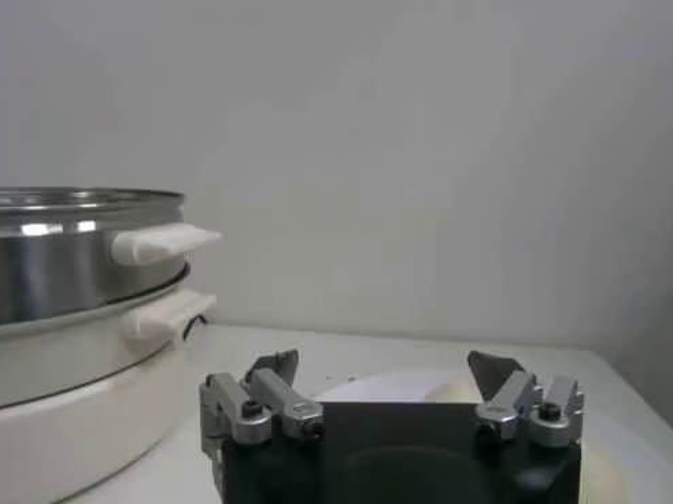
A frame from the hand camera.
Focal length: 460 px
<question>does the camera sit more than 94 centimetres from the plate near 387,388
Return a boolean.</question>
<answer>false</answer>
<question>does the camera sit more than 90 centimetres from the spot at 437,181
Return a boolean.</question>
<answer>false</answer>
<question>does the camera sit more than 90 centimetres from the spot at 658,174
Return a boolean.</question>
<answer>false</answer>
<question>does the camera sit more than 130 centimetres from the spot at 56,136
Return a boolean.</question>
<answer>false</answer>
